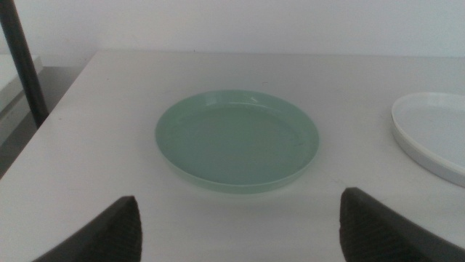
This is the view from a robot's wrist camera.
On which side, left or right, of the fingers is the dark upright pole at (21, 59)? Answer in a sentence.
In this image, the dark upright pole at (21, 59) sits on the gripper's left.

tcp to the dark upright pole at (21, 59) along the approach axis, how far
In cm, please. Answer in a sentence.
The dark upright pole at (21, 59) lies ahead of the gripper tips, along the gripper axis, by 27.0 cm.

